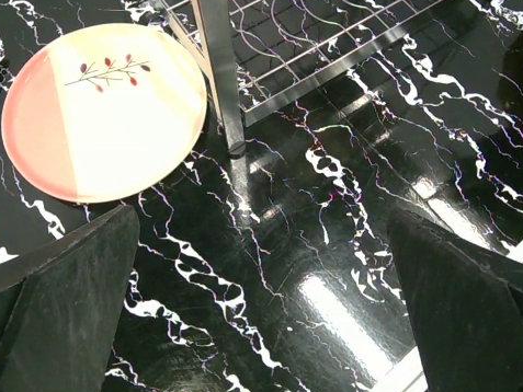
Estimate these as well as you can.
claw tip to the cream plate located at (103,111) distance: 35.2cm
